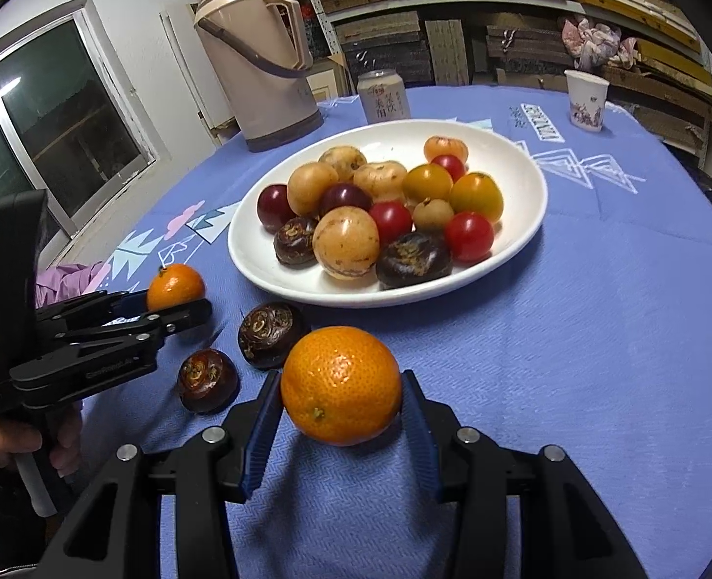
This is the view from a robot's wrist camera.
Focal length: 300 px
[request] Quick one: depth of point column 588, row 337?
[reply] The picture puts point column 588, row 337 at a depth of 13.0 cm.
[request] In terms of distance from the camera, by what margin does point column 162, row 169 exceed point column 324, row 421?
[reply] Relative to the camera, point column 162, row 169 is deeper than point column 324, row 421 by 104.7 cm.
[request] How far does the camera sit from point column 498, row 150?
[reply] By my estimate, point column 498, row 150 is 22.9 cm from the camera.
